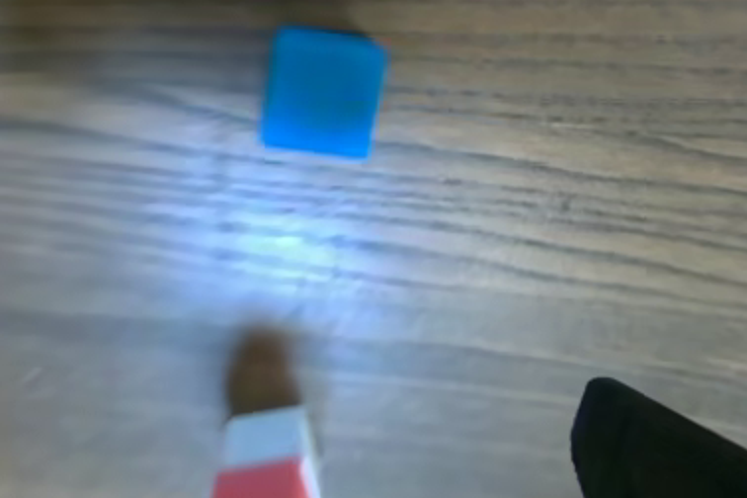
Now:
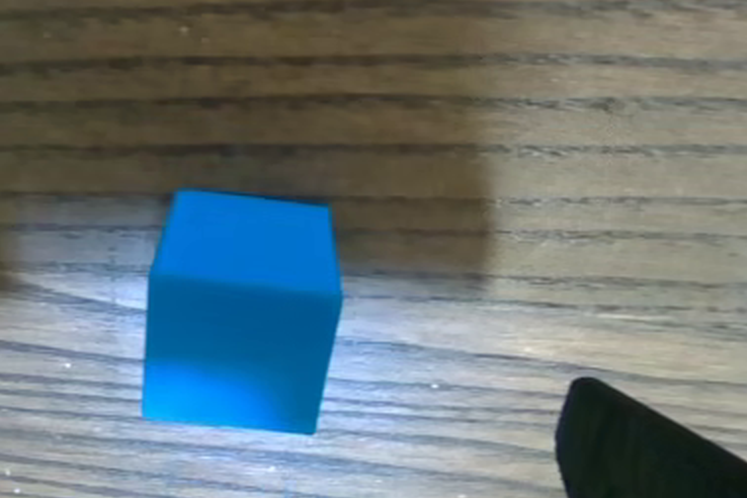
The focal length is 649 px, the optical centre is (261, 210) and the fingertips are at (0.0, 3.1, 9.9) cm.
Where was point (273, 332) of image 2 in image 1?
[343, 85]
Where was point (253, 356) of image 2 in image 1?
[330, 102]
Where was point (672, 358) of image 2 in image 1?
[602, 159]
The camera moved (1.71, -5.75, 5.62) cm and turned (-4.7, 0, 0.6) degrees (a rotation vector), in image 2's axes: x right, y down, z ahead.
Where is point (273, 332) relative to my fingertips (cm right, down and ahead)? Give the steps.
In image 1: (343, 85)
Lens distortion: small
With the camera's turn undone = (343, 85) rotated by (4.7, 0, -0.6) degrees = (343, 28)
Shift in y = 28 - 332 = -304 px
Pixels from centre = 28 - 210 = -182 px
Depth = (focal length * move down - pixels from centre * move ahead) / shift = (649 * (-5.75) - (-182) * 5.62) / (-304) = (-3731.75 - (-1022.84)) / (-304) = -2708.91 / (-304) = 8.9 cm
Right of the camera = (x - centre x) * depth / focal length = (273 - 261) * 8.9 / 649 = 0.2 cm
Down from the camera = (y - centre y) * depth / focal length = (332 - 210) * 8.9 / 649 = 1.7 cm
Offset = (right, down, depth) - fingertips = (0.2, 1.7, 8.9) - (0.0, 3.1, 9.9) = (0.2, -1.4, -1.0) cm
Between the fingers? maybe
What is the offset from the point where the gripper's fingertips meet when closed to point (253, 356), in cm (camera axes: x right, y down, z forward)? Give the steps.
In image 1: (330, 102)
Lens distortion: small
With the camera's turn undone = (330, 102) rotated by (4.7, 0, -0.6) degrees = (330, 46)
Shift in y = 46 - 356 = -310 px
Pixels from centre = 46 - 210 = -164 px
Depth = (focal length * move down - pixels from centre * move ahead) / shift = (649 * (-5.75) - (-164) * 5.62) / (-310) = (-3731.75 - (-921.68)) / (-310) = -2810.07 / (-310) = 9.1 cm
Right of the camera = (x - centre x) * depth / focal length = (253 - 261) * 9.1 / 649 = -0.1 cm
Down from the camera = (y - centre y) * depth / focal length = (356 - 210) * 9.1 / 649 = 2.0 cm
Offset = (right, down, depth) - fingertips = (-0.1, 2.0, 9.1) - (0.0, 3.1, 9.9) = (-0.1, -1.1, -0.8) cm
Between the fingers? maybe
